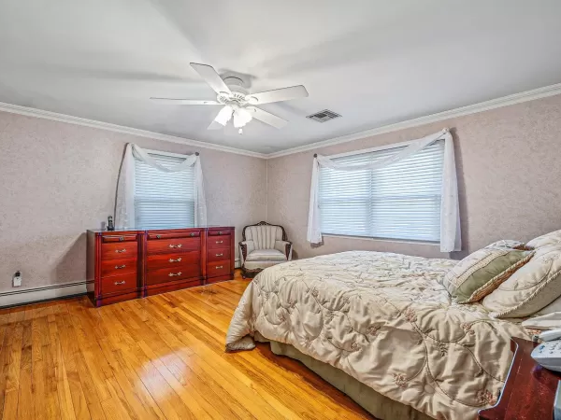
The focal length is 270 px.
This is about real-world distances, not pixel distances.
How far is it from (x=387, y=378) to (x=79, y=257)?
3911 millimetres

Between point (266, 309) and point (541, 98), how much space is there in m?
3.35

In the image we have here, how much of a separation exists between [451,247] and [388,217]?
2.98ft

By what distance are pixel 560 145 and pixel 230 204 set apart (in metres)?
4.42

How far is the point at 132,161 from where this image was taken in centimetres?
389

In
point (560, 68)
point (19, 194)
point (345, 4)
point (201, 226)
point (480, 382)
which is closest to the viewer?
point (480, 382)

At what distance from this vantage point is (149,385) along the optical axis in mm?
1791

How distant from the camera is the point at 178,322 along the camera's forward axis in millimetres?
2776

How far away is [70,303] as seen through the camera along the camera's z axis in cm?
329

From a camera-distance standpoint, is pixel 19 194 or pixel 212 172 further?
pixel 212 172

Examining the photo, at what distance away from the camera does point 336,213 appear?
14.9ft

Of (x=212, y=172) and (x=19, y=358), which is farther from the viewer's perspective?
(x=212, y=172)

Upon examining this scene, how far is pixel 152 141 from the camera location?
420 centimetres

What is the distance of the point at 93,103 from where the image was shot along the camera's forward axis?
9.86ft

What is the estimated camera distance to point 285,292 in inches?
81.6

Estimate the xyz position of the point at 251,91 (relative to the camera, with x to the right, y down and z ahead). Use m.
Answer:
(-0.29, -1.16, 2.65)

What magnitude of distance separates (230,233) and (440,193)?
3.06 m

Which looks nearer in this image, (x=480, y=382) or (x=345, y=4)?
(x=480, y=382)

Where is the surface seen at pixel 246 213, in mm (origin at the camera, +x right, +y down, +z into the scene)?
(-683, 66, 5349)

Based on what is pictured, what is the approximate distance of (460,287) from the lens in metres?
1.61

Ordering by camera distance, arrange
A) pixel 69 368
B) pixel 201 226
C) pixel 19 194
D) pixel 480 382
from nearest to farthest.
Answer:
pixel 480 382 → pixel 69 368 → pixel 19 194 → pixel 201 226

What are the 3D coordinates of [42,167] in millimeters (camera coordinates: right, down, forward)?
(-2976, -530, 3320)

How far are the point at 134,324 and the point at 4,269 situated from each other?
6.02 feet
